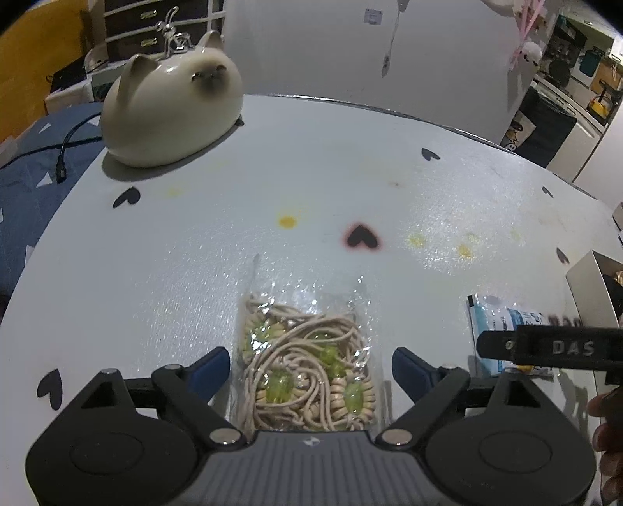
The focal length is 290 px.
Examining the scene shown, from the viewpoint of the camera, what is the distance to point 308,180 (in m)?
0.26

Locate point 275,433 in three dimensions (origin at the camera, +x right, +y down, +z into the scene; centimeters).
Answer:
(-0.8, 3.5, 6.2)

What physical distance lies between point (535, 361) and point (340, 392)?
0.11 meters

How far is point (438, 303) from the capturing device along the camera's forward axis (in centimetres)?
20.7

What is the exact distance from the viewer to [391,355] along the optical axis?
18.0 cm

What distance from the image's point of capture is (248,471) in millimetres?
49

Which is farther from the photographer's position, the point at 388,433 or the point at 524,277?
the point at 524,277

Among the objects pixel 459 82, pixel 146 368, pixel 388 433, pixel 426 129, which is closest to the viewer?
pixel 388 433

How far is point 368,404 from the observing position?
5.32 inches

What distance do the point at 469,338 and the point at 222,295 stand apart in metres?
0.18

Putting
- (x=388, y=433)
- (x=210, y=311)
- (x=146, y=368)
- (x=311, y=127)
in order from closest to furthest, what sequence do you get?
(x=388, y=433), (x=146, y=368), (x=210, y=311), (x=311, y=127)

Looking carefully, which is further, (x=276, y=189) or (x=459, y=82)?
(x=459, y=82)

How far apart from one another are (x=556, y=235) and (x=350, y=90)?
862mm

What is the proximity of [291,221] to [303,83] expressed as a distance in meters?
0.90

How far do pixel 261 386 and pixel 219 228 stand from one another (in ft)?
0.45

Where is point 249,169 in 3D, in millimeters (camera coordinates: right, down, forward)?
(-60, -111, 262)

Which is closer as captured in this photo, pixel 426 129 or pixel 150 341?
pixel 150 341

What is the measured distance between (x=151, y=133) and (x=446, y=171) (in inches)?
13.09

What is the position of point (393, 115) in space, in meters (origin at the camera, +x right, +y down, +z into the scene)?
(0.130, -0.264, 0.384)

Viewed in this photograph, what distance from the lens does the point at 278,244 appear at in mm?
217

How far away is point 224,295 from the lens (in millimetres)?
188

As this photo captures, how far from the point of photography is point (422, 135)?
0.36 metres

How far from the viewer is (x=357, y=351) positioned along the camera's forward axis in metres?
0.14
